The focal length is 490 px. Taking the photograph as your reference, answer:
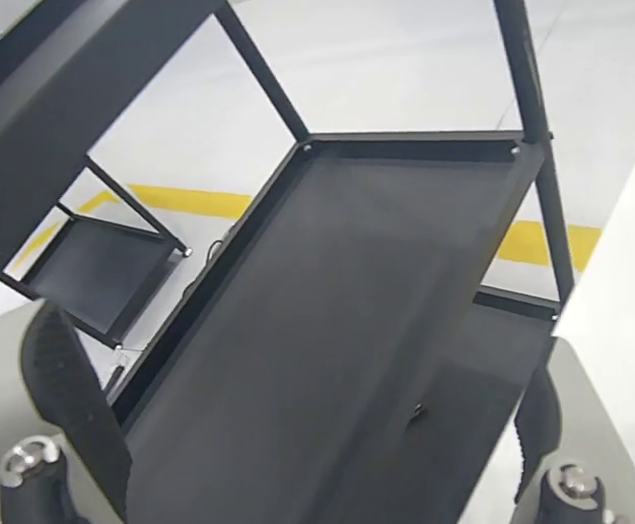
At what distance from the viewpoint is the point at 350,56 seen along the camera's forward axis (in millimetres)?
1819

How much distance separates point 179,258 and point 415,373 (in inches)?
51.72

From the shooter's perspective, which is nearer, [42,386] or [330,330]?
[42,386]

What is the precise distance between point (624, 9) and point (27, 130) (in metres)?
1.548

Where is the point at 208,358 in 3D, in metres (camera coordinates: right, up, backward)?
(-0.135, -0.120, -0.593)

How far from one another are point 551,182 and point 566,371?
0.547 m

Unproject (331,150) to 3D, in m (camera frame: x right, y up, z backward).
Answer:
(0.020, 0.163, -0.738)

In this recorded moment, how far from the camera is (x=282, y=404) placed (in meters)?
0.492

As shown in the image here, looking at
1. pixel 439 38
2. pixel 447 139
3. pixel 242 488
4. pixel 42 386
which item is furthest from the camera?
pixel 439 38

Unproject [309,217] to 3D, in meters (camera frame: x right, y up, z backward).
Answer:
(-0.010, 0.059, -0.667)

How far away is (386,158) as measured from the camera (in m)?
0.665

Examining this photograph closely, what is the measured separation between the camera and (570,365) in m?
0.109

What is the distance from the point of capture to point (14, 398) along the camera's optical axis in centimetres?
7.7

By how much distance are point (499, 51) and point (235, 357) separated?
1.261 m

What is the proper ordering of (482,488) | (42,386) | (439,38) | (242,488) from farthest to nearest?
(439,38), (242,488), (482,488), (42,386)

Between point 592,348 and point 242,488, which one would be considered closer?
point 592,348

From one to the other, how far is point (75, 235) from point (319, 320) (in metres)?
1.752

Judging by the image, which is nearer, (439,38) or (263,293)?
(263,293)

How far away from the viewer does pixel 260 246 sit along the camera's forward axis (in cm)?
68.7

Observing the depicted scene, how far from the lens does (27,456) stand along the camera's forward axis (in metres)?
0.072

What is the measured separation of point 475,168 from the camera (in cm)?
56.9

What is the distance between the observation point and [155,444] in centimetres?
54.7

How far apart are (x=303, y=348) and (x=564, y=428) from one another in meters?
0.441
